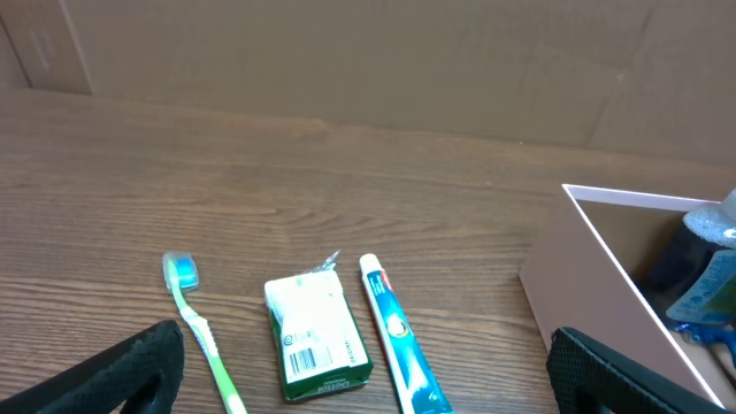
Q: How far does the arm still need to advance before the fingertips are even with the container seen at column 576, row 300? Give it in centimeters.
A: 13.0 centimeters.
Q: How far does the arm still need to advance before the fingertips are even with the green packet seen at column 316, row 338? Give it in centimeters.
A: 10.9 centimeters.
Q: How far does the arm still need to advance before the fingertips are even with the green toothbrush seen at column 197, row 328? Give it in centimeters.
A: 12.8 centimeters.
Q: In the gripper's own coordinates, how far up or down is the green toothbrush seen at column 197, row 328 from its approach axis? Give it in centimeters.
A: Down: 12.0 centimeters.
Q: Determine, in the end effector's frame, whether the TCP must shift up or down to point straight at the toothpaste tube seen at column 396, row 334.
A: Down.
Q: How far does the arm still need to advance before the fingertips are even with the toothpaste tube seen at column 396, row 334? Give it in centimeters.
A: 12.9 centimeters.
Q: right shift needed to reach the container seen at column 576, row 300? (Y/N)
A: Y.
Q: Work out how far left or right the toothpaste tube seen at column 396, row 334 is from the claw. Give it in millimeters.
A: Right: 20 millimeters.
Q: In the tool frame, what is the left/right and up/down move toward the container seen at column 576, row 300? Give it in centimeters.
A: Right: 14.3 centimeters, down: 9.6 centimeters.
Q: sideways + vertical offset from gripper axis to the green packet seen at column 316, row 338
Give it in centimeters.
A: Left: 3.3 centimeters, down: 11.0 centimeters.
